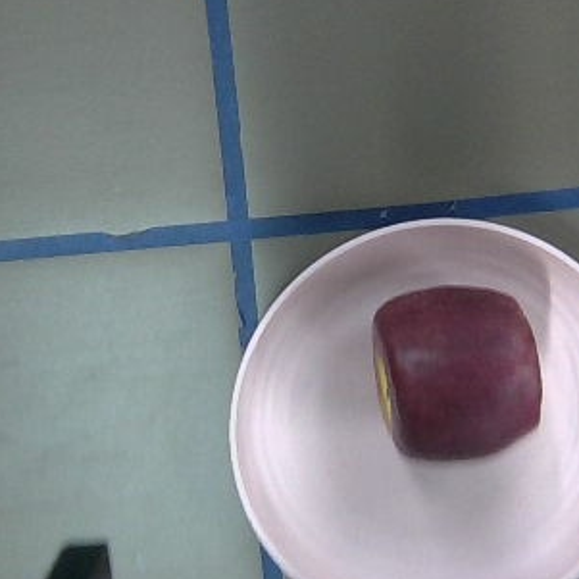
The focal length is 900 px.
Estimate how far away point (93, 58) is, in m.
0.410
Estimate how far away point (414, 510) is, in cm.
46.1
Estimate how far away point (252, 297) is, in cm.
43.8
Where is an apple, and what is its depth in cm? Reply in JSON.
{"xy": [456, 356], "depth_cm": 36.7}
